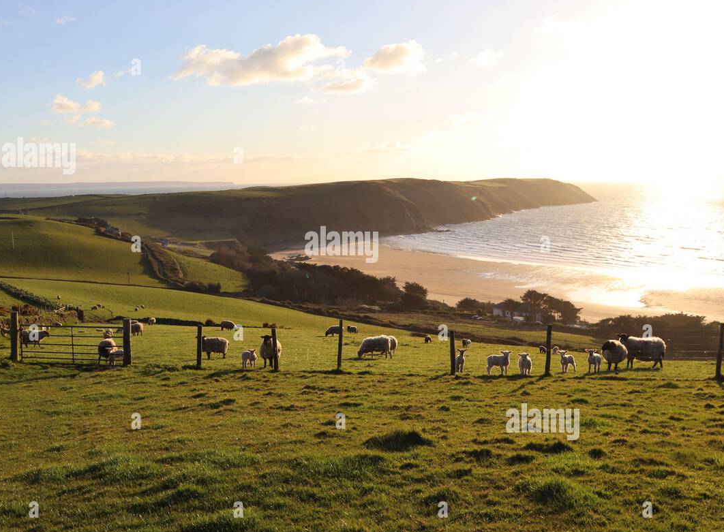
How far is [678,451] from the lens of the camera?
41.1ft

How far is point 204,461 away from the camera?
1190 cm

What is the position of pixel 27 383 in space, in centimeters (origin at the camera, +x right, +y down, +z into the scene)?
(-1420, 502, 2222)

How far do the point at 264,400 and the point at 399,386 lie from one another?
5588 mm

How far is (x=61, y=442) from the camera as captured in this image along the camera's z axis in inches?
568

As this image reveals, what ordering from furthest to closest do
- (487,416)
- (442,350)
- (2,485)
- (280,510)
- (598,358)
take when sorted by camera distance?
1. (442,350)
2. (598,358)
3. (487,416)
4. (2,485)
5. (280,510)

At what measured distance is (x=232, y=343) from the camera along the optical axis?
3550 cm

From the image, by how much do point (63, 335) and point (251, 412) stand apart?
1759 centimetres

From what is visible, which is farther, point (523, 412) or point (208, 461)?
point (523, 412)

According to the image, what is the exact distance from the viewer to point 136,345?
31905 millimetres

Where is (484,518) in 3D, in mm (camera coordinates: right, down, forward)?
(2105, 4356, 9283)

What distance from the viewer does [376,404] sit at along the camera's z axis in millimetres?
17848

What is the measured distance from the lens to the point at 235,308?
59.7 m

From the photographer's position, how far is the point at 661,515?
926 centimetres

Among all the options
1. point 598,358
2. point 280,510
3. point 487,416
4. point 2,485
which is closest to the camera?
point 280,510

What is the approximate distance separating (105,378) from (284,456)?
1429 centimetres

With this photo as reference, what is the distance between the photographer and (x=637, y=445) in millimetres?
13189

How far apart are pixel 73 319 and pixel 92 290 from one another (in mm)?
18447

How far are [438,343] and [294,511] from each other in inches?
1365

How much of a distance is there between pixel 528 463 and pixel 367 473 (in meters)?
3.60

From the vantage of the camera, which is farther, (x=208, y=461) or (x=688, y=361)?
(x=688, y=361)

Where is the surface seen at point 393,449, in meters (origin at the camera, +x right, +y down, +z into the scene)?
(0.72, 4.32, 12.62)

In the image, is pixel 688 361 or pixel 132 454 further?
pixel 688 361
